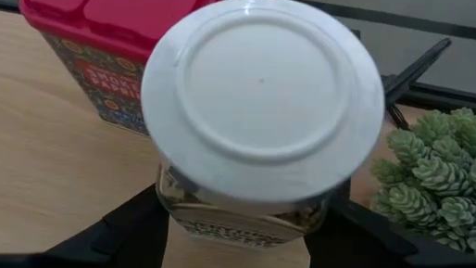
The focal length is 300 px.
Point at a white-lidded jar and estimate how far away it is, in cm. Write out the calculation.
Pixel: (263, 94)
Endpoints: (153, 140), (383, 98)
Apparent span = √((383 − 153)² + (140 − 98)²) = 234 px
Real span ≈ 4.8 cm
Distance = focal length × real span / apparent span = 300 × 4.8 / 234 = 6.2 cm
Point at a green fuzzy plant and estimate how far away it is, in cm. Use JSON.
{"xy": [443, 173], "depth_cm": 18.4}
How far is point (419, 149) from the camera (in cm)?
20.1
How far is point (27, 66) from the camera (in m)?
0.193
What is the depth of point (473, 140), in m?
0.199
